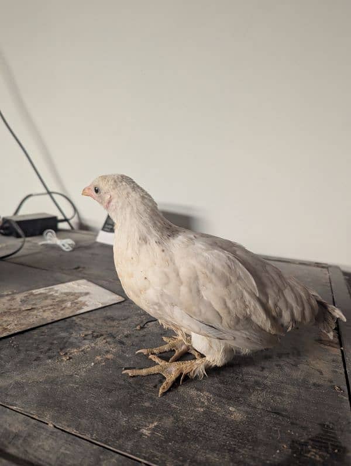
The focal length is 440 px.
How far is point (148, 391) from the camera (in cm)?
32.5
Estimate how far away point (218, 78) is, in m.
0.598
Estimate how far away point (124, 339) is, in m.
0.384
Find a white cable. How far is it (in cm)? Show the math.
Position in the image: (55, 241)
Opposite edges: (42, 235), (74, 247)
Span in the image = √((74 − 42)² + (247 − 235)²) = 34 px
True span ≈ 5.0 cm
Distance = focal length × true span ÷ span in the image = 440 × 5.0 ÷ 34 = 64.7 cm
